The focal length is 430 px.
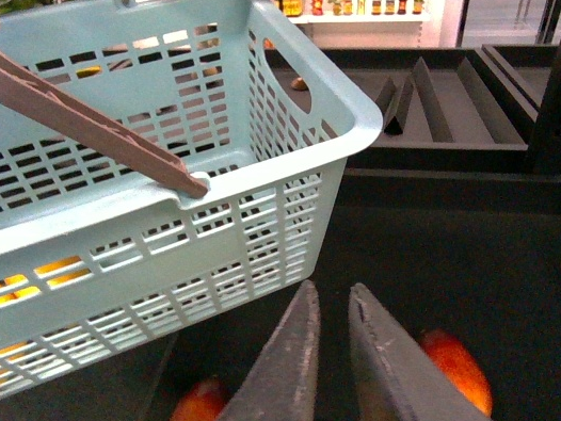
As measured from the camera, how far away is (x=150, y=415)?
17.84 inches

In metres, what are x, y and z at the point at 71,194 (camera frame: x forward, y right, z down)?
(0.493, -0.238, -0.018)

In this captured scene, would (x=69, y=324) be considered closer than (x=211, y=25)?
Yes

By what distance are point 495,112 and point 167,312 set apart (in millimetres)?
965

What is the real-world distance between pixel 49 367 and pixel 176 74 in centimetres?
30.0

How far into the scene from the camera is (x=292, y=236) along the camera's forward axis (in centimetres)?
32.5

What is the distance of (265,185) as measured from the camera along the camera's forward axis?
23.1cm

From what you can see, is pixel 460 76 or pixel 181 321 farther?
pixel 460 76

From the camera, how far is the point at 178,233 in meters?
0.26

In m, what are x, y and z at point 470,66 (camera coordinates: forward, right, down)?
(1.277, 0.589, -0.446)

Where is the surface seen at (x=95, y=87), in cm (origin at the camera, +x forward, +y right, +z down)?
(43.6, -18.8, -12.5)

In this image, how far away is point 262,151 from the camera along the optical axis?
46.6 centimetres

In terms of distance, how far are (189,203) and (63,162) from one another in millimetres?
333

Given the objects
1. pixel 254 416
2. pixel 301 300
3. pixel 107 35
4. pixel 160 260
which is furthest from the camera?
pixel 107 35

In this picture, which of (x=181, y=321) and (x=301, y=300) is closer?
(x=301, y=300)

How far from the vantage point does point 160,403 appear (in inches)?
18.46

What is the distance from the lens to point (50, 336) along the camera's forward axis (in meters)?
0.31

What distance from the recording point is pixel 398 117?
1077mm

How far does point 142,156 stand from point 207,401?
0.35 m

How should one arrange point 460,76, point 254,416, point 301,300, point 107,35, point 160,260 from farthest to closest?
point 460,76 → point 107,35 → point 160,260 → point 301,300 → point 254,416

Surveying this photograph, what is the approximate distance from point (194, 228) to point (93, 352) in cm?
15.6

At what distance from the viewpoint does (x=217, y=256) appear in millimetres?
299

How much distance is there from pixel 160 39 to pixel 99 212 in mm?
283
